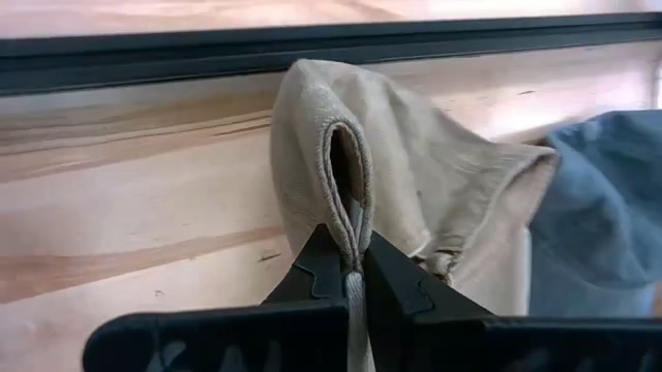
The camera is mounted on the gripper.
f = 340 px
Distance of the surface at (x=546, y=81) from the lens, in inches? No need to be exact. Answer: It's roughly 11 in from the lens.
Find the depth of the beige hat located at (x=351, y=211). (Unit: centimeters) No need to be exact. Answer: About 9 cm from the camera.
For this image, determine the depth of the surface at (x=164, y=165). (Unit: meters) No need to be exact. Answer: 0.18 m.
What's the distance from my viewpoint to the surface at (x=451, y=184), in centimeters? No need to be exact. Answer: Estimated at 20 cm.
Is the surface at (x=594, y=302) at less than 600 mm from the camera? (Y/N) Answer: Y
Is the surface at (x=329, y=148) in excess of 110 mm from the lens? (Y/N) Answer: N
